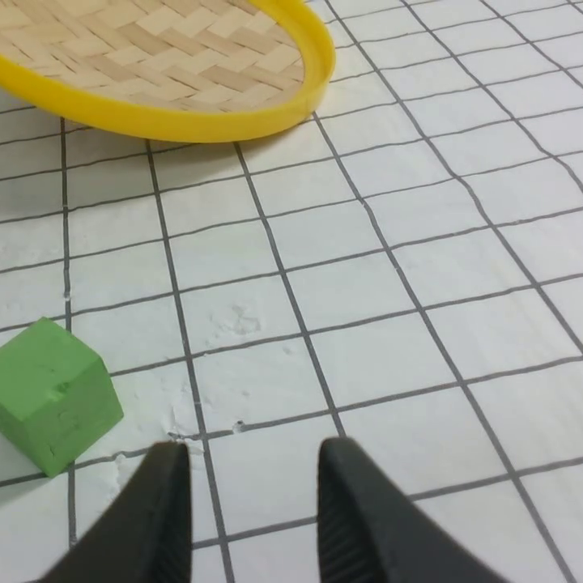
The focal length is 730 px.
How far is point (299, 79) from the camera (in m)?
0.43
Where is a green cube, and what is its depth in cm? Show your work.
Pixel: (41, 383)
Opposite edges: (9, 341), (90, 445)
Size in pixels = √((90 - 9)² + (445 - 341)²) = 132 px
Physical size ≈ 4.7 cm
Depth = focal length · physical size / size in pixels = 730 · 4.7 / 132 = 26.0 cm
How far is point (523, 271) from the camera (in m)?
0.31
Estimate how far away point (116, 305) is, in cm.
32.2
